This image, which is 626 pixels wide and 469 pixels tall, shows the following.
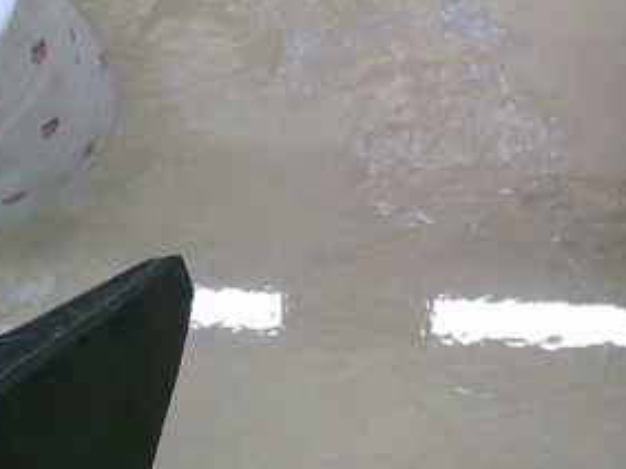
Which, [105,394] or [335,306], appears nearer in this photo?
[105,394]

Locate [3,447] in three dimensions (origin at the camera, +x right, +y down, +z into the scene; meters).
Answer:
(-0.031, 0.022, 0.099)

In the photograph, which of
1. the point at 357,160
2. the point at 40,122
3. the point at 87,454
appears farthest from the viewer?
the point at 357,160

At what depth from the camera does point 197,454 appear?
36.3cm

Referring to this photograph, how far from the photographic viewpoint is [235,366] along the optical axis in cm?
36.9

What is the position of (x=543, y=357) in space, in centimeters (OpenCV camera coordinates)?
(9.7, 5.2, 35.9)

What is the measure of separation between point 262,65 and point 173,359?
0.860 feet

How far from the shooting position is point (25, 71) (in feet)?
1.002

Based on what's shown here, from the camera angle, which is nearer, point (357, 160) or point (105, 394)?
point (105, 394)

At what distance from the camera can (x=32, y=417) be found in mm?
104

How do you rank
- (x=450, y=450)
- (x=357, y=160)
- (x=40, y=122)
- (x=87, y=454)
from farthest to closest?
1. (x=357, y=160)
2. (x=450, y=450)
3. (x=40, y=122)
4. (x=87, y=454)

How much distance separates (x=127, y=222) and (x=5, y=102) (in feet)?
0.300

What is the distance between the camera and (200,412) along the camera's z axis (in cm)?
36.6

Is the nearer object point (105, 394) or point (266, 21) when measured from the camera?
point (105, 394)

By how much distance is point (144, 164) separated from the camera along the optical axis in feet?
1.275

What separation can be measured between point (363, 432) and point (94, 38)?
200 mm

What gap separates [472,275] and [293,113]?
10.7cm

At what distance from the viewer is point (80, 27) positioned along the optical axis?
36.0 cm

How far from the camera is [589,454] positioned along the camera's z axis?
0.350 m

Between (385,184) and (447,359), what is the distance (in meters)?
0.079

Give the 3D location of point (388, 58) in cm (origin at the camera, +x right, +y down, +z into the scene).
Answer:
(3.4, -8.0, 39.1)

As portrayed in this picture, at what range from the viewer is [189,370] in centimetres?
37.0

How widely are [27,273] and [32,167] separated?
53mm
